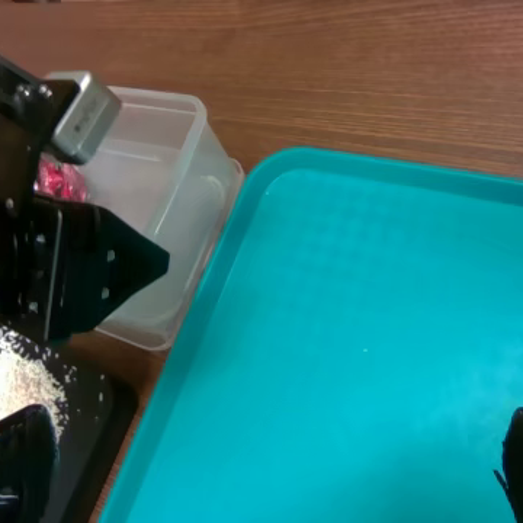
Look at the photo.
Which way, and how far, should the hand shift sideways to be centered on the teal tray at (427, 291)?
Something like 109 millimetres to the right.
Please estimate how far the teal tray lies ahead of the gripper tips along its pointing axis.
Something like 236 millimetres.
